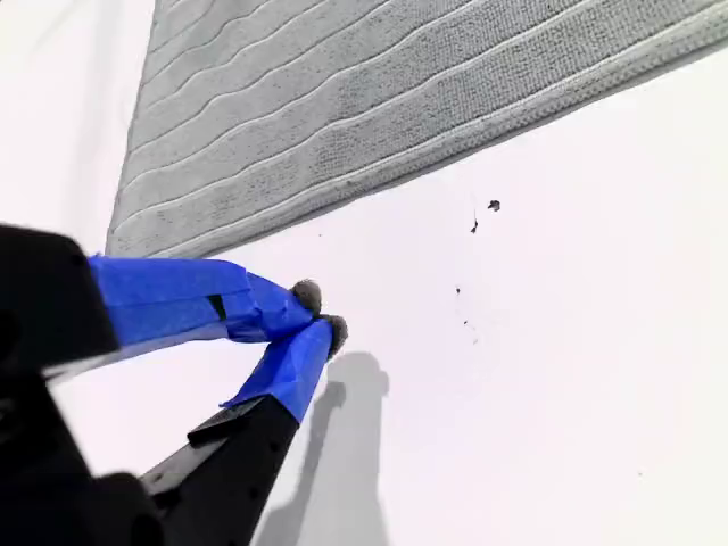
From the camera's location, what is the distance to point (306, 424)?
167 millimetres

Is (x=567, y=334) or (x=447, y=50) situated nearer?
(x=567, y=334)

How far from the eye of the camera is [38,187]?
34.9 cm

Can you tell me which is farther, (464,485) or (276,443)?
(464,485)

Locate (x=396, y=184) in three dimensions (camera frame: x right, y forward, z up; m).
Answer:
(0.010, 0.182, 0.031)

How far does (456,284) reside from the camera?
155mm

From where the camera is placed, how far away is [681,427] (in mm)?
113

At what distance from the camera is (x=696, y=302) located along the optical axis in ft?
0.392

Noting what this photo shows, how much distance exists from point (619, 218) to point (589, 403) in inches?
1.91

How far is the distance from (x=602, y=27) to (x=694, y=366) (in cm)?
10.3

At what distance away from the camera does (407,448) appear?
0.480ft

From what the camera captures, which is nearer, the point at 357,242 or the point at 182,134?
the point at 357,242

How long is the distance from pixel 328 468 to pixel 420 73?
0.141m

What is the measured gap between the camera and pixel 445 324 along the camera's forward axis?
0.502ft

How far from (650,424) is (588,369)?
18mm

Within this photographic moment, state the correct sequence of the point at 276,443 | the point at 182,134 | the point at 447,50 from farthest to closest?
the point at 182,134 → the point at 447,50 → the point at 276,443

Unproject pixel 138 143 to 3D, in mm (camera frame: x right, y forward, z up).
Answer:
(-129, 290, 72)

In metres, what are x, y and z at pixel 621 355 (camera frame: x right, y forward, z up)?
(0.061, 0.125, -0.020)

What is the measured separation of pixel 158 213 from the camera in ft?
0.838

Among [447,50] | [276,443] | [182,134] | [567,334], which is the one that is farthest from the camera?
[182,134]

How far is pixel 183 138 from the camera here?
0.266 m

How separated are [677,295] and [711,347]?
0.55 inches

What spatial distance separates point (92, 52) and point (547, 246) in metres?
0.364
